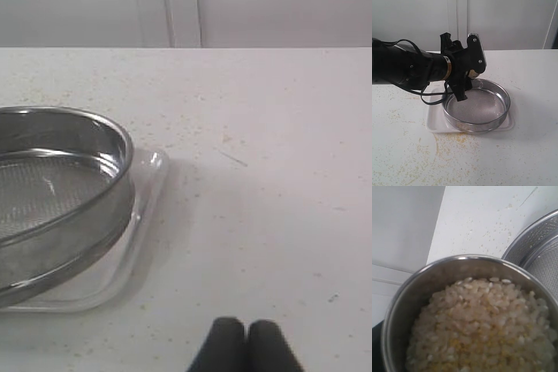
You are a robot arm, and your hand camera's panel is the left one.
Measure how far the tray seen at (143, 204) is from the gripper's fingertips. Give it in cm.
32.7 cm, roughly.
